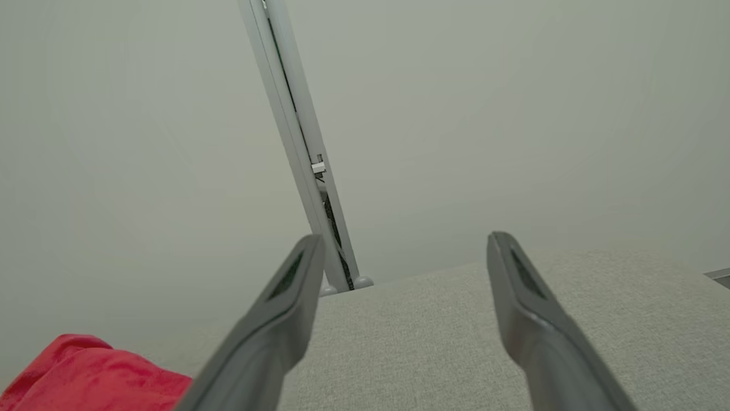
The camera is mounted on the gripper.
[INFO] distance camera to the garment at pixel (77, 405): 26.0 cm.
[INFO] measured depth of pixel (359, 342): 39.4 cm.
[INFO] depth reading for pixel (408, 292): 46.2 cm.
